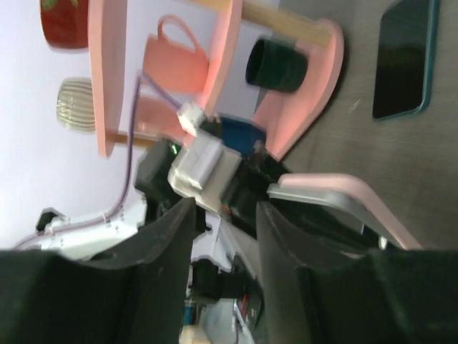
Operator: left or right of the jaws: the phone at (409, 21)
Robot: Right
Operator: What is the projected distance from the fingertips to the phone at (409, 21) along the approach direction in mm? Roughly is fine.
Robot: 254 millimetres
